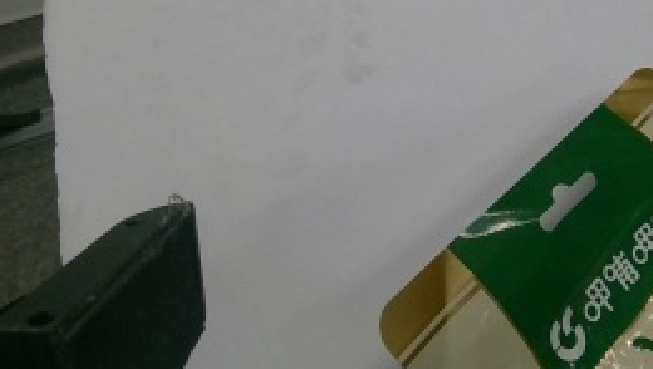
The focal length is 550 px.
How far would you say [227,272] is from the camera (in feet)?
0.578

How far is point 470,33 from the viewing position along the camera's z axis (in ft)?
0.765

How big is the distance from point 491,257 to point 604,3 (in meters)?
0.166

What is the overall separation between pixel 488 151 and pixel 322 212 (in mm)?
63

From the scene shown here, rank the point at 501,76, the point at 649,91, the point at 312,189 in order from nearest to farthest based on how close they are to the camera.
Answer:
the point at 649,91, the point at 312,189, the point at 501,76

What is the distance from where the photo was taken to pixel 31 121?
1.332 metres

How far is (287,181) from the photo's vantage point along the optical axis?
0.642 feet

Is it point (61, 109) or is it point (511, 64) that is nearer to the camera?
point (511, 64)

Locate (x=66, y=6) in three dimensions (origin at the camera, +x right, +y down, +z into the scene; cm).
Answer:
(-13.0, -9.0, 29.1)

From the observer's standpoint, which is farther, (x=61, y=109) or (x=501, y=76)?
(x=61, y=109)

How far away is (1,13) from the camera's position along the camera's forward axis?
52.19 inches

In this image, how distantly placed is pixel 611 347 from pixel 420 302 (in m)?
0.059

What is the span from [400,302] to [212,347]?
2.55 inches

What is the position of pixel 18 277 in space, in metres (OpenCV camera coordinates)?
(-0.581, 0.178, 1.098)

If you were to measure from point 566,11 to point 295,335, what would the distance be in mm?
184

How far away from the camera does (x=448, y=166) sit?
0.621 feet

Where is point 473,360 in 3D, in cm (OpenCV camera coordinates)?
(3.5, 4.1, 12.4)

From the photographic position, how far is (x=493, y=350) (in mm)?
126

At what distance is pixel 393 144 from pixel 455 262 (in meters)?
0.079

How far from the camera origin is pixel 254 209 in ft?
0.625

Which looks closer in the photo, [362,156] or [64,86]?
[362,156]

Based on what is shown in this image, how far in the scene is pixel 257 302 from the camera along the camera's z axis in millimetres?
168

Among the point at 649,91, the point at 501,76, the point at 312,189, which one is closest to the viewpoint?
the point at 649,91
